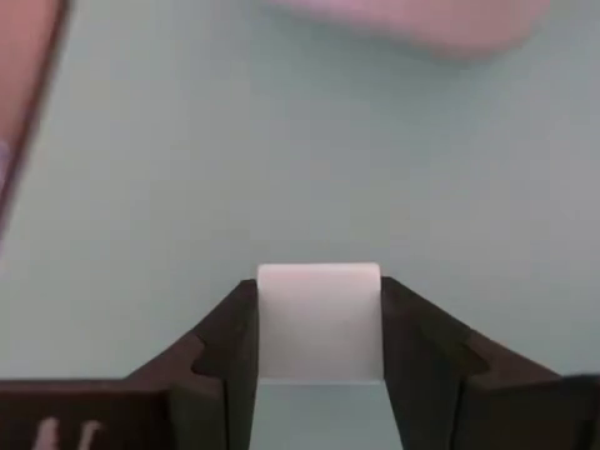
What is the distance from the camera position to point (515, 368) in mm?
63

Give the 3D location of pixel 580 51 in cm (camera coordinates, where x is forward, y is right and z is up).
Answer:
(16.0, 10.6, 6.6)

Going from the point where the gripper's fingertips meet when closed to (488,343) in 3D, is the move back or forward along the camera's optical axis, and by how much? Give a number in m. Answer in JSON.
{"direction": "back", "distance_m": 0.038}

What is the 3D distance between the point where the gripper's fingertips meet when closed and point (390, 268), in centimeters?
5.0

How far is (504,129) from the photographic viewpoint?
0.16 metres

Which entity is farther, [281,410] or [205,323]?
[281,410]

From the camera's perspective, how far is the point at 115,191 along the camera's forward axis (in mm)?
161

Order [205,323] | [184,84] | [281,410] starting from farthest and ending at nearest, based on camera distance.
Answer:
[184,84], [281,410], [205,323]

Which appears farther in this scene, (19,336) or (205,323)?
(19,336)

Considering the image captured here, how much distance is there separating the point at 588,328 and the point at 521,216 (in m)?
0.04

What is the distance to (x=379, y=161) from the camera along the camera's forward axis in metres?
0.16

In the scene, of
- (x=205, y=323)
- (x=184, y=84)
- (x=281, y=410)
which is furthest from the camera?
(x=184, y=84)

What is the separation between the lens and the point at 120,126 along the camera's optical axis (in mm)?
166

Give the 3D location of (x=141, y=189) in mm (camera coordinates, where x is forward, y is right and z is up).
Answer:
(161, -65, 15)

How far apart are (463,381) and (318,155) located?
0.363 feet

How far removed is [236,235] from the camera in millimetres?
155

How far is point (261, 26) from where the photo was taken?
0.559 feet

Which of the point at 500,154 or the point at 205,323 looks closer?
the point at 205,323

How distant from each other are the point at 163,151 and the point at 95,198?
34 millimetres

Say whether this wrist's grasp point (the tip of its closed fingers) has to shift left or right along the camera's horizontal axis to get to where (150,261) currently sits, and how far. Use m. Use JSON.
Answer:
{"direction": "left", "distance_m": 0.062}

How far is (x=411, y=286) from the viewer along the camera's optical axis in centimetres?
14.7

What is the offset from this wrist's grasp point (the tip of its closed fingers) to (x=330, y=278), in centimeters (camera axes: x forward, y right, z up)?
(-0.8, 0.4, 0.6)

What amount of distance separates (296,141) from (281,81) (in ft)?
0.09

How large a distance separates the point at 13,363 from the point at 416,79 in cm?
19.5

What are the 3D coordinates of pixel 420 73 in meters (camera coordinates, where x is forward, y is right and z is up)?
(0.162, 0.047, 0.060)

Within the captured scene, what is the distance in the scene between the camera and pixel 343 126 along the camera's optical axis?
160mm

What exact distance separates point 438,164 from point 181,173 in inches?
3.92
